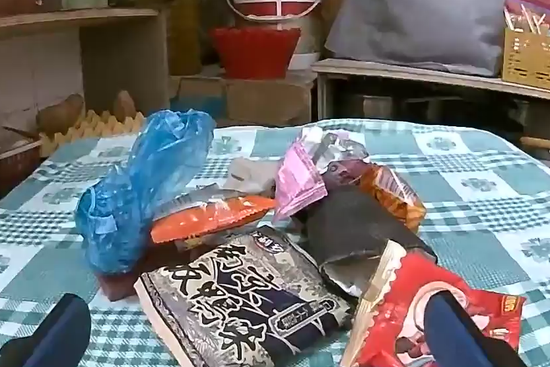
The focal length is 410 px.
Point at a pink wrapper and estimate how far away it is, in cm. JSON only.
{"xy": [304, 174], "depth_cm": 28.4}
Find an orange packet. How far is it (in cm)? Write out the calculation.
Position in the image: (212, 217)
Endpoints: (151, 230), (275, 203)
Span in the image = sqrt((275 - 151)^2 + (230 - 203)^2) = 127 px
Actual span ≈ 8.4 cm
Distance from the camera = focal length * actual span / span in the image = 410 * 8.4 / 127 = 27.1 cm
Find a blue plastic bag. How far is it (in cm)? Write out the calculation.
Position in the image: (140, 192)
Endpoints: (88, 262), (190, 109)
Span in the image = sqrt((190 - 88)^2 + (262 - 109)^2) = 184 px
Actual span ≈ 12.3 cm
Distance from the camera = focal length * actual span / span in the image = 410 * 12.3 / 184 = 27.4 cm
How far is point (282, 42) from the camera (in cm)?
95.0
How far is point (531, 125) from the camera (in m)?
0.935
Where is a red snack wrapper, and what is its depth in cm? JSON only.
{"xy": [401, 313], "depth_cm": 21.6}
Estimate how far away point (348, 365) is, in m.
0.197
